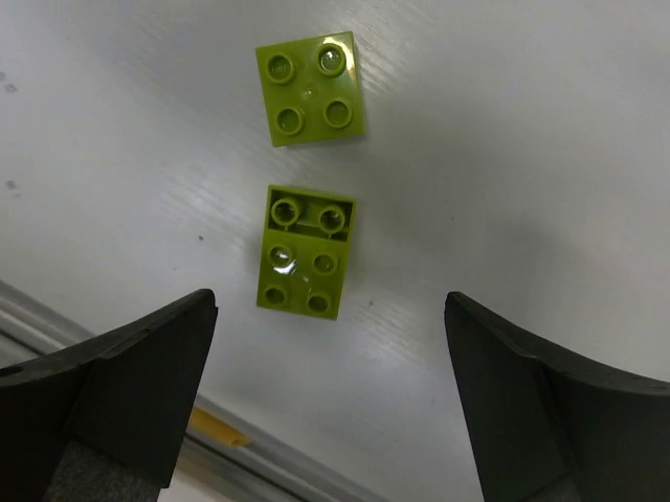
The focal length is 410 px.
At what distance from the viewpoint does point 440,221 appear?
0.524 feet

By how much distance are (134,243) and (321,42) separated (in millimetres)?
112

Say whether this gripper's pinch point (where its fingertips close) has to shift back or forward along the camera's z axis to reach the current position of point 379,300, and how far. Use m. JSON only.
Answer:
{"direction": "forward", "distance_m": 0.023}

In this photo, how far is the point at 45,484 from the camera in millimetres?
70

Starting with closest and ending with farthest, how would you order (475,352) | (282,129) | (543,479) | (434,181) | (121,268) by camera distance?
(543,479), (475,352), (282,129), (434,181), (121,268)

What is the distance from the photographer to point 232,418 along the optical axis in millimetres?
197

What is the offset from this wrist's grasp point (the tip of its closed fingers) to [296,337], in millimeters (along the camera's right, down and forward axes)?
(-15, 20, 31)

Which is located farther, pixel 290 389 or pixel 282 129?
pixel 290 389

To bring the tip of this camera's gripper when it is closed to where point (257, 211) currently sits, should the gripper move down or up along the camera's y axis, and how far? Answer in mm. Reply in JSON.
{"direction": "up", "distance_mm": 34}

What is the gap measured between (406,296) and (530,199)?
6.1 cm

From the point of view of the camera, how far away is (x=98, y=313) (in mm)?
185

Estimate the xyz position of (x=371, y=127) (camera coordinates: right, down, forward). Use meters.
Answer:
(0.010, -0.045, 0.151)

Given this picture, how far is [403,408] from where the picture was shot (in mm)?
187

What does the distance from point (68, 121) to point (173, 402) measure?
0.12 metres

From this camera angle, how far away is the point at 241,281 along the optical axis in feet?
0.57

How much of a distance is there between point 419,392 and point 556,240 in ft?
0.29

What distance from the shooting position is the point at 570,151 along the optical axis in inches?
5.83

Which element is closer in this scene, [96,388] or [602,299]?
[96,388]

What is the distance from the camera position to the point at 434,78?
14.5 centimetres

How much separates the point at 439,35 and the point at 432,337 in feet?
0.38

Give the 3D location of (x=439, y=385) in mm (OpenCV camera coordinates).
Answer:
(42, 61, 182)

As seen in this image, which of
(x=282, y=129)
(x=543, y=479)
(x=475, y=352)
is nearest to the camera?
(x=543, y=479)

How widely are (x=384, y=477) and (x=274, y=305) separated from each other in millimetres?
113

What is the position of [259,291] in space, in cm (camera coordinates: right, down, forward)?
(-3.2, 1.6, 15.3)

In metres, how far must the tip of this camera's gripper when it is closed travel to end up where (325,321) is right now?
0.03

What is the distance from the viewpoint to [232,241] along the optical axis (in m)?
0.17
